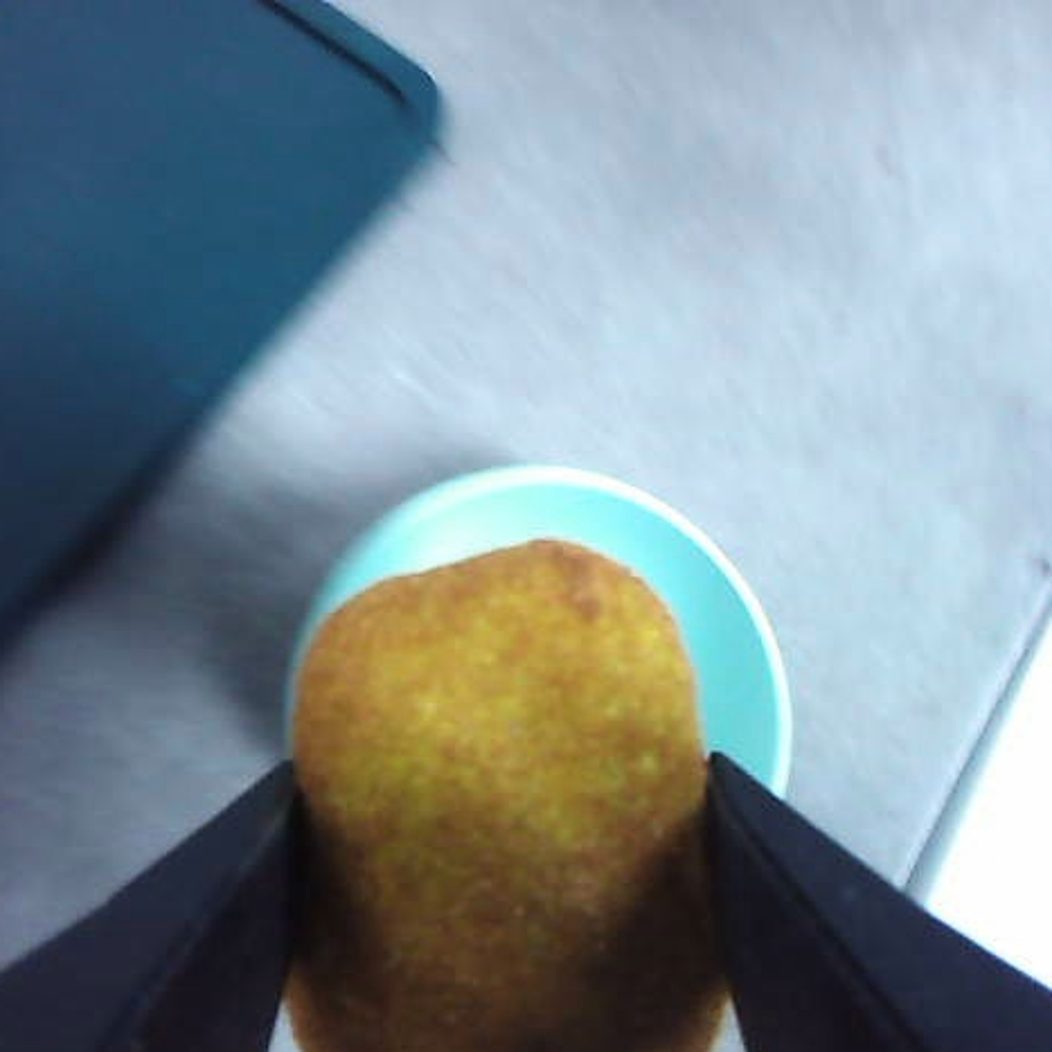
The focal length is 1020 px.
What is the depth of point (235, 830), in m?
0.102
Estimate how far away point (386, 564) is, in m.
0.261
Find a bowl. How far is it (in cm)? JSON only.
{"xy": [469, 516], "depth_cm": 26.8}
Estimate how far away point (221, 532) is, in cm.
29.6
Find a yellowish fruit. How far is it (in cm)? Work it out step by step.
Position in the image: (503, 760)
Opposite edges: (307, 810), (699, 810)
Span in the image = 699 - 307 = 392 px
True span ≈ 4.2 cm
Distance = focal length * true span / span in the image = 1020 * 4.2 / 392 = 10.9 cm
